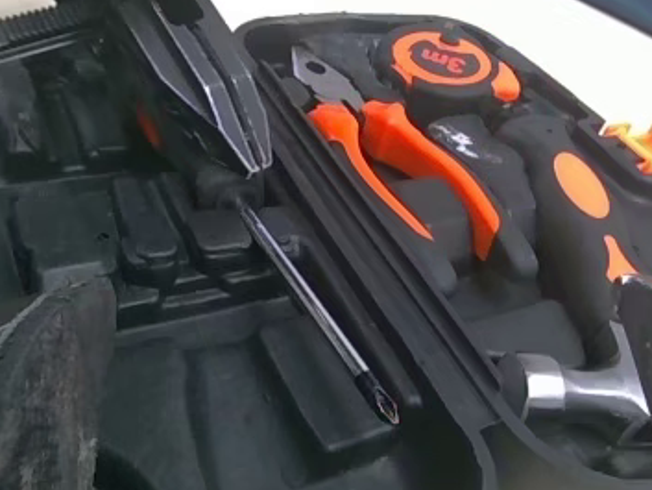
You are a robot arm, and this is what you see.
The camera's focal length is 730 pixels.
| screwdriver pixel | (326, 318) |
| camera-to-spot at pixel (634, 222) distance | 11 in |
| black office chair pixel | no black office chair in this image |
